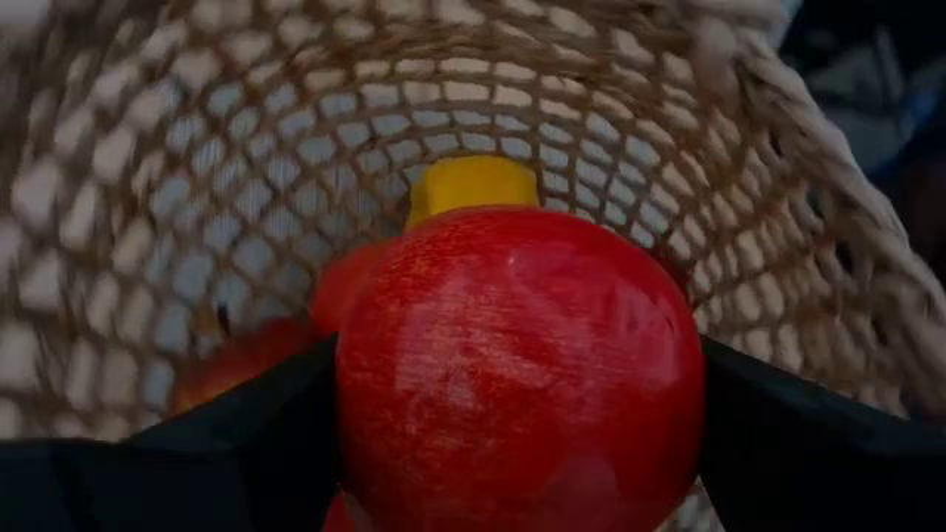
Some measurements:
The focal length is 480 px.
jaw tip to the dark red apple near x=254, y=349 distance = 162 mm
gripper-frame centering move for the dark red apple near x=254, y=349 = left 114 mm / down 56 mm
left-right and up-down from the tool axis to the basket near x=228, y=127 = left 123 mm / up 43 mm
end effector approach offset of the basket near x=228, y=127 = 126 mm
